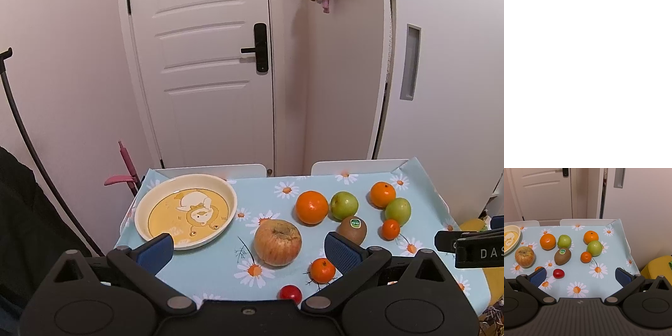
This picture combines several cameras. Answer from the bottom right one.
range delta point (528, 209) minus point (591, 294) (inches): 37.8
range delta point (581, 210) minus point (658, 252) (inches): 19.9
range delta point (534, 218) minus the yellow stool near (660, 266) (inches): 25.0
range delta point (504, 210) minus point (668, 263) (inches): 6.7
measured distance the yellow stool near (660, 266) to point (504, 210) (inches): 69.1
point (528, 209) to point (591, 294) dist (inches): 57.6
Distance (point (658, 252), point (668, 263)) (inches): 5.8
